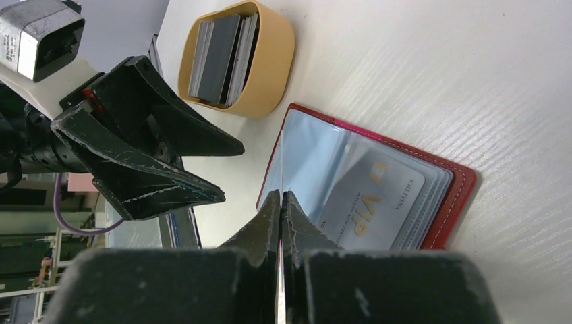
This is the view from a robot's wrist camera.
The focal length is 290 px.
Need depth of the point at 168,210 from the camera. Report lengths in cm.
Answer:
24.1 cm or so.
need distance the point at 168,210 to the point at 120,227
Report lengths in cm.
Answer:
Around 59.1 cm, point to point.
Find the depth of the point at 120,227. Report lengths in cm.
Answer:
It's about 72.5 cm away.
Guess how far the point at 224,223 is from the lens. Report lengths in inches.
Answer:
Roughly 12.9 in from the viewpoint.
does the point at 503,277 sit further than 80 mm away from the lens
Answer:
yes
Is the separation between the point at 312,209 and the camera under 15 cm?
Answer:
no
